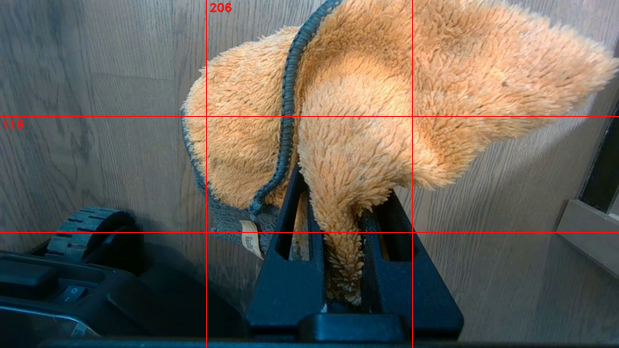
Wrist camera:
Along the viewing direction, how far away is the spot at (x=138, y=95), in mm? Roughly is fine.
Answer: 458 mm
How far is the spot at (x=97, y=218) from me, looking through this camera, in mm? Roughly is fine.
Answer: 438 mm
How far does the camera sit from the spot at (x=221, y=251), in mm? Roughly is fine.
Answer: 525 mm
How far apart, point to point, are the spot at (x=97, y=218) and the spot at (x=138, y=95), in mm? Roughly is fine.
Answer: 186 mm
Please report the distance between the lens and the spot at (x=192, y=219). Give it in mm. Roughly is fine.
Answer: 512 mm
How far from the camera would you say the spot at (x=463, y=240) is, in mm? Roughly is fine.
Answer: 489 mm
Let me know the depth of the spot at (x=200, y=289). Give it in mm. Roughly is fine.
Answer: 528 mm
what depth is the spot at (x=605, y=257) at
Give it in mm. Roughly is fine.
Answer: 420 mm
